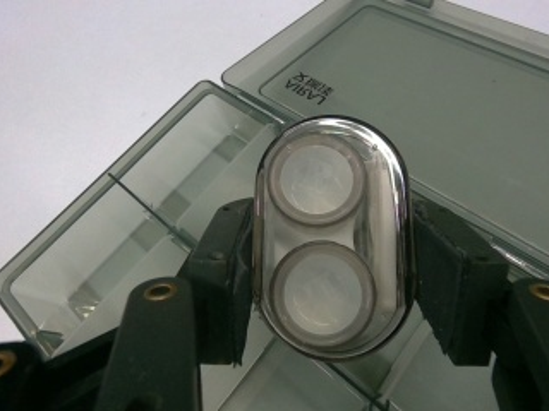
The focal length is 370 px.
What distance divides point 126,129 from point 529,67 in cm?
23.6

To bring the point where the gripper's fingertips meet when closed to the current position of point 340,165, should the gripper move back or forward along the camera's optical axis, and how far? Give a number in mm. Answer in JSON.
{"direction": "back", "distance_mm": 26}

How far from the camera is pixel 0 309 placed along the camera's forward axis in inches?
7.86

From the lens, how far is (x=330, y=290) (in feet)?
0.264

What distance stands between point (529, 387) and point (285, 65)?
0.631 ft

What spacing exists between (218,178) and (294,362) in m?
0.083

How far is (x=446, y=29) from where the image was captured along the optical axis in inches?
8.38

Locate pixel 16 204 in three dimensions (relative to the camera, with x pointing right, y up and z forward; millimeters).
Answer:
(-153, 0, 229)

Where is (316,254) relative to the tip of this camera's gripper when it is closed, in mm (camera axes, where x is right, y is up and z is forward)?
(-7, -2, -29)

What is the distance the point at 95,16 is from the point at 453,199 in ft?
0.974

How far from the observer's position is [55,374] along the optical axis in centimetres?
6.2

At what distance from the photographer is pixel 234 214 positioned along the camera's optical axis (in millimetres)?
93

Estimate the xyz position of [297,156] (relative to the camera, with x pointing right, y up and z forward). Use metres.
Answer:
(0.006, 0.012, 0.088)

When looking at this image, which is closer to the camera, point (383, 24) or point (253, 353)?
point (253, 353)

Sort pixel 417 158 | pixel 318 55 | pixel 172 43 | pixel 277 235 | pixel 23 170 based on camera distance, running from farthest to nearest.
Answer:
pixel 172 43
pixel 23 170
pixel 318 55
pixel 417 158
pixel 277 235

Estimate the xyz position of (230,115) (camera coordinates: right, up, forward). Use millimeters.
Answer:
(-23, 48, 200)

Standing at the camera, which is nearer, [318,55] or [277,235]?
[277,235]

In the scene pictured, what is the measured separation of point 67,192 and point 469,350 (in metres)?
0.225

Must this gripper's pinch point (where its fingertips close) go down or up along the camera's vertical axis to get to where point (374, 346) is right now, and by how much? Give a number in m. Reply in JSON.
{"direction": "down", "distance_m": 0.023}

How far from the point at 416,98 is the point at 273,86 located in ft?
0.254

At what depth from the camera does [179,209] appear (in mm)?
201

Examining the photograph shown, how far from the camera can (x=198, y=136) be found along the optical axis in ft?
0.646

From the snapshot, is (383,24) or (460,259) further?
(383,24)

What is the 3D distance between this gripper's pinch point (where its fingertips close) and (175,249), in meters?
0.070

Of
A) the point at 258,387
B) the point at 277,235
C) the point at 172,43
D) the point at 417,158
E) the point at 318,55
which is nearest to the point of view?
the point at 277,235

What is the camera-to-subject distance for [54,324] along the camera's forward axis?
16.7 centimetres

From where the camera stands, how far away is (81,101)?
0.258 m
